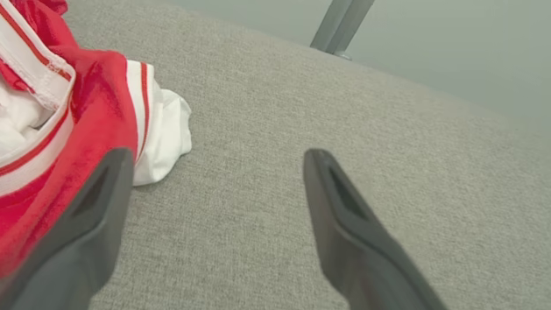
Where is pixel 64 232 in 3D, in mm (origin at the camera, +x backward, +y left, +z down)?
(-77, 40, 15)

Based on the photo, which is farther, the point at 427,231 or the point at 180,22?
the point at 180,22

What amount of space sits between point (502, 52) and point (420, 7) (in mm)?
186

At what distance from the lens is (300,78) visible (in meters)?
0.358

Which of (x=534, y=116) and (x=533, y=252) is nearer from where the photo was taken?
(x=533, y=252)

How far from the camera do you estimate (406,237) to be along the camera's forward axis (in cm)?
26.9

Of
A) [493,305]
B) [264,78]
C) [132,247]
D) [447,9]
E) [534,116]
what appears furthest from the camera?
[534,116]

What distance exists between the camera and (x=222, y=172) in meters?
0.244

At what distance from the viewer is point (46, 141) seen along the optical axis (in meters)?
0.169

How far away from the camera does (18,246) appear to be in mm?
138

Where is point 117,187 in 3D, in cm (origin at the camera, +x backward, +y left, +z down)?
(-9.1, 3.4, 0.8)

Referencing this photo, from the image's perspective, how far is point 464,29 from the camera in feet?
2.529

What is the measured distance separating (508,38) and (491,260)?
626 millimetres

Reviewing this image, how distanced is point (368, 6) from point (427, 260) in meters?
0.558

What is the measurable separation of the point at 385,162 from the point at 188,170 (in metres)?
0.149

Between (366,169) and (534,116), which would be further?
(534,116)

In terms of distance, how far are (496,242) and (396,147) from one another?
0.088 meters

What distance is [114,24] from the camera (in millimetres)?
310

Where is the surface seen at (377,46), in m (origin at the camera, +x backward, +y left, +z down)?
(-0.785, -0.174, -0.188)

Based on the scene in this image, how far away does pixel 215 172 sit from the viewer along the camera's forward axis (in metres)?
0.242

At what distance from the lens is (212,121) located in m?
0.272

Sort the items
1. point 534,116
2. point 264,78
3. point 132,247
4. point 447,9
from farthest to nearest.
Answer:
1. point 534,116
2. point 447,9
3. point 264,78
4. point 132,247

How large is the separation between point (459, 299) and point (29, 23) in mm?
276
